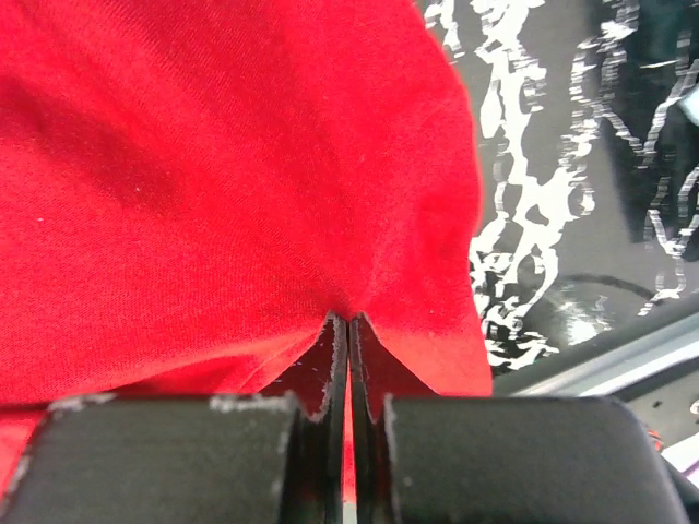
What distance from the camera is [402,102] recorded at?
0.492 feet

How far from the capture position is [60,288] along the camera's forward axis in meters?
0.14

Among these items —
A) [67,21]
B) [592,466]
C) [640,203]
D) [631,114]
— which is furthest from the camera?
[640,203]

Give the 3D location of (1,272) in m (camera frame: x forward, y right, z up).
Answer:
(0.137, -0.114, -0.002)

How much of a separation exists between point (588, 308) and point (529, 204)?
0.08 meters

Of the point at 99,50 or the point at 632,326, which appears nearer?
the point at 99,50

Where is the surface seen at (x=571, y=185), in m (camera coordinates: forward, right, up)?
(0.195, 0.100, 0.037)

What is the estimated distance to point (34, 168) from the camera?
0.13 meters

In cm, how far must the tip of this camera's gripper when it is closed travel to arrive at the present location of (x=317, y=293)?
1.7

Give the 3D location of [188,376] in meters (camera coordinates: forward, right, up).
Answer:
(0.162, -0.063, -0.042)

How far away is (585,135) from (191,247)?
17.0 cm

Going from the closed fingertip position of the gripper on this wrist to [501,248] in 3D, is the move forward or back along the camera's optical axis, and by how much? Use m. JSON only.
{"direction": "forward", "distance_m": 0.050}

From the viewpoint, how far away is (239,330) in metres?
0.15

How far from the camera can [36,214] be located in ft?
0.44

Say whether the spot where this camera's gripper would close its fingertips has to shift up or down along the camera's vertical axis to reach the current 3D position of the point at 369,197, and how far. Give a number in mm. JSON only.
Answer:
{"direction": "up", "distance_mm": 45}

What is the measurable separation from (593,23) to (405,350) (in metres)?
0.15

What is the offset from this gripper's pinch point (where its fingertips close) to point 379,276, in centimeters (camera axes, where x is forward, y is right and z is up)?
(1.2, 1.1, 1.6)

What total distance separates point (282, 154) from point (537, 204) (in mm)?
119

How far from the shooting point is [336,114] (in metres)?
0.15

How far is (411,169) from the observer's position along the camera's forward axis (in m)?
0.16

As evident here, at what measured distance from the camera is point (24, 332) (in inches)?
5.64

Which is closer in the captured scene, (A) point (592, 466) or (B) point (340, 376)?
(A) point (592, 466)

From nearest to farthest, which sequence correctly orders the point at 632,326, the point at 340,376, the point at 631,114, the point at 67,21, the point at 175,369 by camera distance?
the point at 340,376
the point at 67,21
the point at 175,369
the point at 631,114
the point at 632,326

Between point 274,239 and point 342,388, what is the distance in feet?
0.26

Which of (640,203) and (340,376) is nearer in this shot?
(340,376)

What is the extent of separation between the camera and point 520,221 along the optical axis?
0.641 feet
